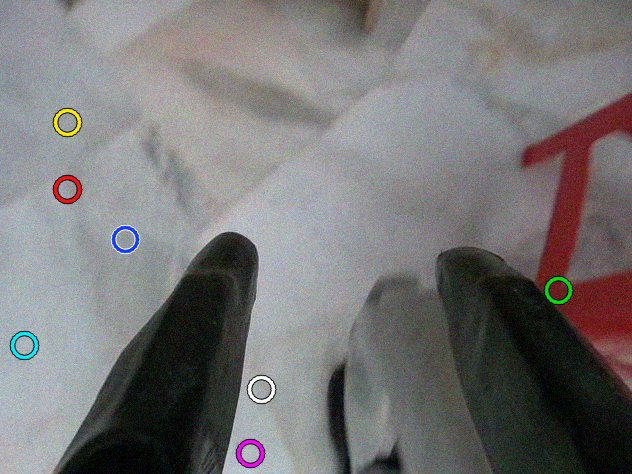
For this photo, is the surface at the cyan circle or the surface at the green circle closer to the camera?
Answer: The surface at the green circle
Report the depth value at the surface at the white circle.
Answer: Approximately 522 millimetres
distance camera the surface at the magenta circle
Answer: Approximately 500 millimetres
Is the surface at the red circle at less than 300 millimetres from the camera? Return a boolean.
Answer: False
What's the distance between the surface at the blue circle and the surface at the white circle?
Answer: Approximately 279 millimetres
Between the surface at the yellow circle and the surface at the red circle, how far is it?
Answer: Approximately 108 millimetres
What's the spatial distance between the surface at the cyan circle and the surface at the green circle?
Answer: Approximately 660 millimetres
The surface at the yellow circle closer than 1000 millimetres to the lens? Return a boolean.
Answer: True
